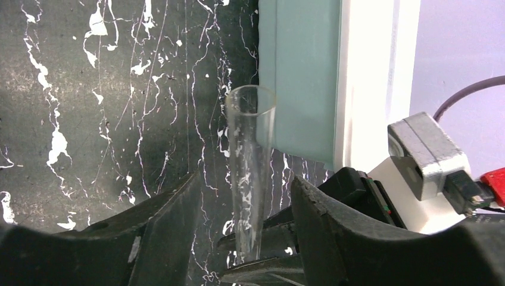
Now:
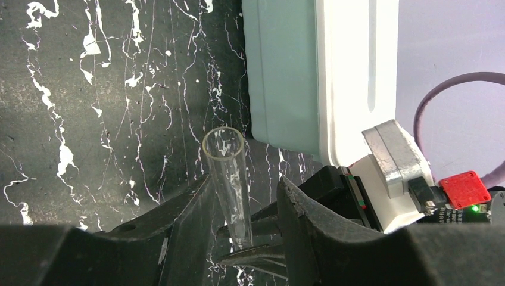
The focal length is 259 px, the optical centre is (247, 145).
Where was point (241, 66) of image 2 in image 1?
[253, 65]
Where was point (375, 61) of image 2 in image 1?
[394, 69]
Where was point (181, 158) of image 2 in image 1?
[183, 156]
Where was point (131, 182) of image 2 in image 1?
[129, 177]
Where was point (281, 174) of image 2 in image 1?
[284, 181]
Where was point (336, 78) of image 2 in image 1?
[357, 83]
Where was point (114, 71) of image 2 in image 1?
[119, 56]
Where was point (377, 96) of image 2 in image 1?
[393, 106]
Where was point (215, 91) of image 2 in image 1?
[224, 88]
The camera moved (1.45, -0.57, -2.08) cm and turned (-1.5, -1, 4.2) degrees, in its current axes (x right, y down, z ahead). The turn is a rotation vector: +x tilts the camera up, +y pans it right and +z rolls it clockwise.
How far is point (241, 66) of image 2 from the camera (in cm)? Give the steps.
Match in image 1: (253, 65)
Lens distortion: small
Corrected for the turn = (253, 65) rotated by (1.5, 1, -4.2) degrees = (251, 57)
Parallax in x = 251 − 241 = 10 px
Pixels from centre = 251 − 247 = 4 px
Depth = (focal length × move right − pixels from centre × move ahead) / parallax = (259 × 1.45 − 4 × (-2.08)) / 10 = (375.55 − (-8.32)) / 10 = 383.87 / 10 = 38.4 cm
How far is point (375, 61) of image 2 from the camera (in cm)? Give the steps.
Match in image 1: (394, 69)
Lens distortion: small
Corrected for the turn = (394, 69) rotated by (1.5, 1, -4.2) degrees = (395, 50)
Parallax in x = 395 − 375 = 20 px
Pixels from centre = 395 − 247 = 148 px
Depth = (focal length × move right − pixels from centre × move ahead) / parallax = (259 × 1.45 − 148 × (-2.08)) / 20 = (375.55 − (-307.84)) / 20 = 683.39 / 20 = 34.2 cm
